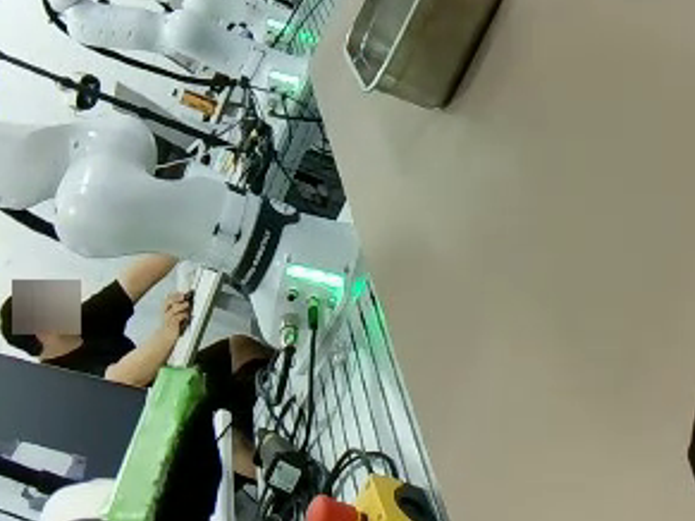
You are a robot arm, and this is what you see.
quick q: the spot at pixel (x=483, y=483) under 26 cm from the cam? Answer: no
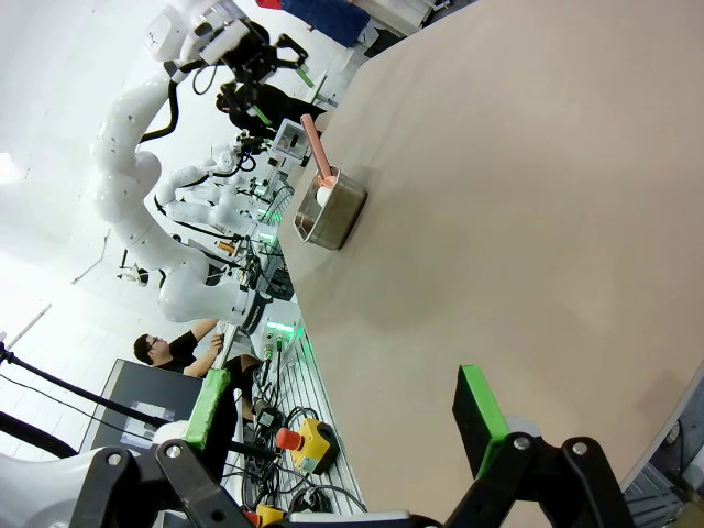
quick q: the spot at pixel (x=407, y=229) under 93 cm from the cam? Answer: yes
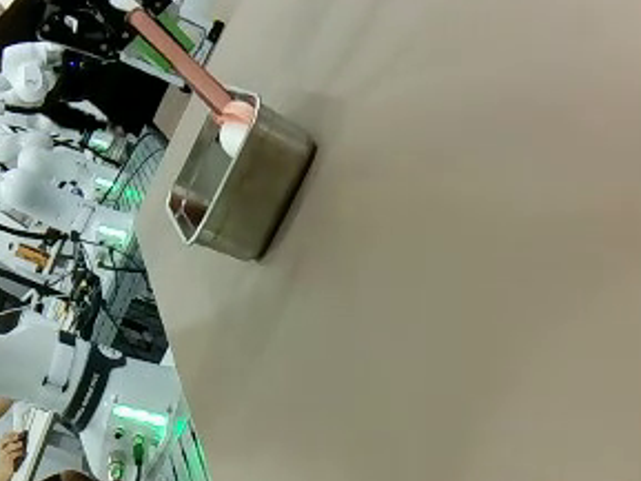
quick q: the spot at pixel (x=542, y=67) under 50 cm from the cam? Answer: yes
